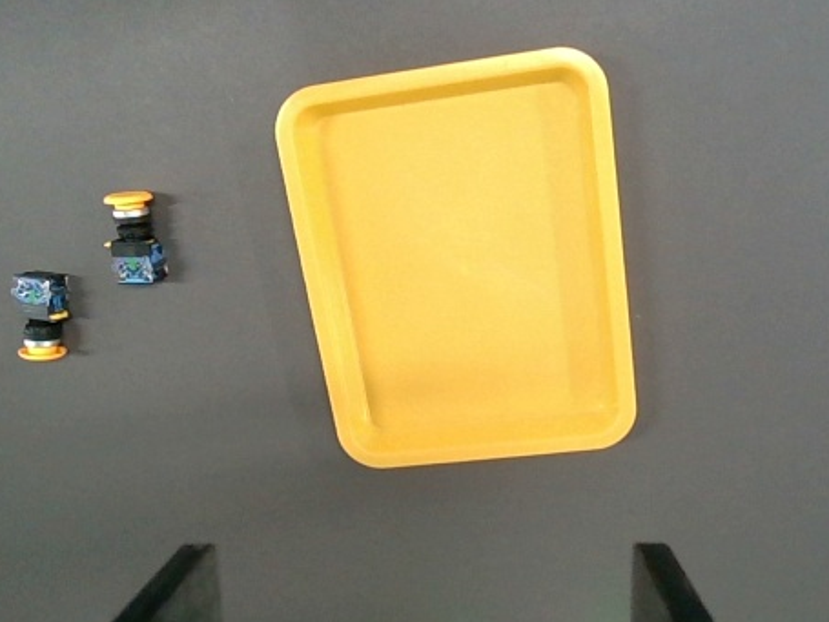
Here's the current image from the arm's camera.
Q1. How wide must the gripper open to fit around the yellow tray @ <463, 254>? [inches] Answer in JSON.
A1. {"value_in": 10.6}

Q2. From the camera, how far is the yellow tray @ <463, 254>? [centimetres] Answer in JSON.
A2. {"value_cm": 61.0}

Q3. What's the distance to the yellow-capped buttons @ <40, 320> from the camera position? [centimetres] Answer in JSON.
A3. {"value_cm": 64.7}

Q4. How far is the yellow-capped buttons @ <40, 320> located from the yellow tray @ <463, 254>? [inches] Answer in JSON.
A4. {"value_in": 15.6}

